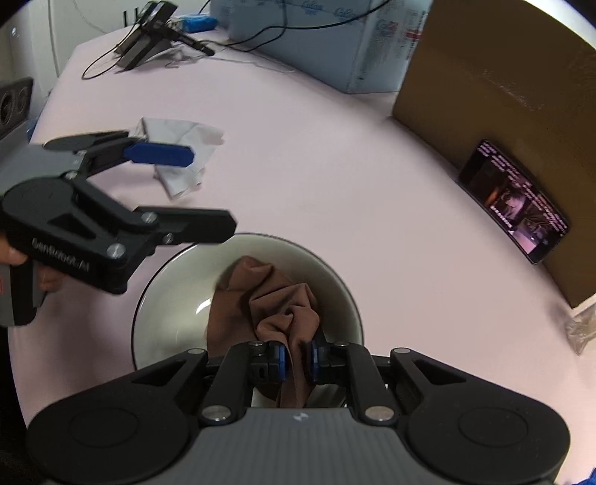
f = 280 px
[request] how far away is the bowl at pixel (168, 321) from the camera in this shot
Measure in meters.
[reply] 0.144 meters.
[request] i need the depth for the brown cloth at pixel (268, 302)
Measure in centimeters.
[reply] 14.2 centimeters.
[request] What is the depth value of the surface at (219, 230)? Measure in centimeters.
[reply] 14.6 centimeters.
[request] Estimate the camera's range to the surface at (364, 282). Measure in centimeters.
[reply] 22.0 centimeters.
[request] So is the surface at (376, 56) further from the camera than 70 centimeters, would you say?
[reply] No.
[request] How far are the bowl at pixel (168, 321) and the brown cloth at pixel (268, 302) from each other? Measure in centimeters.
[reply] 6.0 centimeters.
